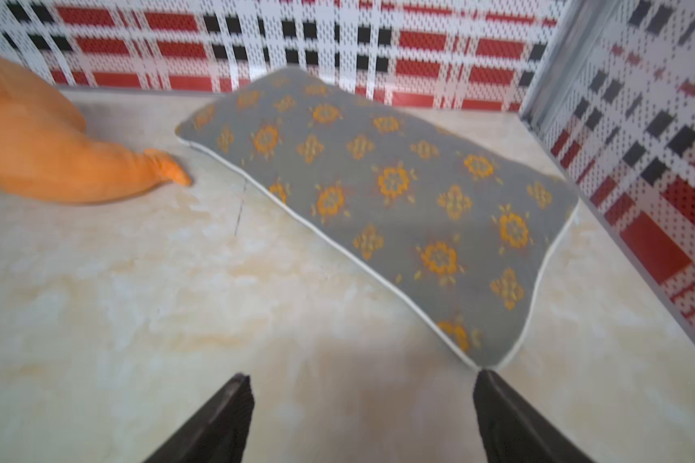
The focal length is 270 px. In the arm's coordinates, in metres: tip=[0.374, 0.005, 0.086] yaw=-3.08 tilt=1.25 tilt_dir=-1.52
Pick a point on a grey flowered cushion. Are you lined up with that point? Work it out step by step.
Grey flowered cushion: at (448, 219)
Where the gripper would land if lowered vertically: (354, 442)
Error right in the image ≈ 0.060 m
Error up in the image ≈ 0.111 m
Image right, in the arm's axes = (cos(yaw), sin(yaw)) = (cos(-3.08), sin(-3.08)) = (-0.998, -0.062)
Image up, in the arm's axes = (-sin(yaw), cos(yaw)) = (0.062, -0.998)
Move = error right · image right + error up · image up = 0.060 · (-0.998, -0.062) + 0.111 · (0.062, -0.998) = (-0.053, -0.114) m
New position = tip + move = (0.374, 0.005) + (-0.053, -0.114) = (0.321, -0.109) m
Length of the move = √((-0.053)² + (-0.114)²) = 0.126 m
Lined up (within 0.02 m)? 0.126 ≥ 0.02, so no
